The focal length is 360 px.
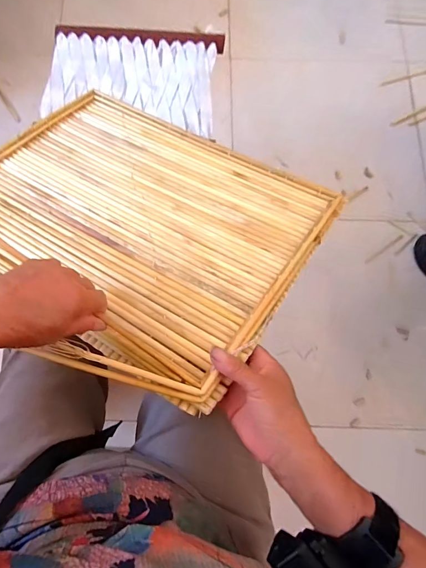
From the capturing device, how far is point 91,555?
0.24m

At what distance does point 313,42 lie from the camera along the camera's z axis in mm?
1078

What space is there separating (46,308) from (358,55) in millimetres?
1138

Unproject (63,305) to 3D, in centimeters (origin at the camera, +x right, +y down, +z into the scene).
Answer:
(-12.3, 1.8, 27.3)

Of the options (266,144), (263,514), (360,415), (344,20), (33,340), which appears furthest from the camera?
(344,20)

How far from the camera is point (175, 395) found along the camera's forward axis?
0.34m

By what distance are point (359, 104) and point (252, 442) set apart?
0.99 meters

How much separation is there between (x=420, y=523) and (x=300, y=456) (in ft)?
1.96

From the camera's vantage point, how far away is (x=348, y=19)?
43.31 inches

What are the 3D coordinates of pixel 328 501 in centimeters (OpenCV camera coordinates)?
(8.6, 17.0, 28.6)

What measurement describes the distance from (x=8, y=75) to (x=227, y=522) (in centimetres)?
113.2

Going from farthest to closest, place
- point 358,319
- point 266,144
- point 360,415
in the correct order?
point 266,144 → point 358,319 → point 360,415

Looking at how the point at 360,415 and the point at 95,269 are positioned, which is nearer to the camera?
the point at 95,269

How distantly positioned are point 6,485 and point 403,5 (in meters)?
1.42

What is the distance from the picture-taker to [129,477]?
359mm

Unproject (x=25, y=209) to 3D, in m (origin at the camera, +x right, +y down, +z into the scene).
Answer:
(-0.259, -0.101, 0.458)

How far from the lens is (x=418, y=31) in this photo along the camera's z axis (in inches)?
42.81

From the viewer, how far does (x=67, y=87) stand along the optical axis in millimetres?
608

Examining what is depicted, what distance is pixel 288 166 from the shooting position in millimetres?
979

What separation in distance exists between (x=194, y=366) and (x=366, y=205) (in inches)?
29.72

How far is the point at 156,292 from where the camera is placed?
0.41m

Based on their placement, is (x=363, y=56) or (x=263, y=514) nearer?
(x=263, y=514)

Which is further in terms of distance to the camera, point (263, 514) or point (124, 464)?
point (263, 514)
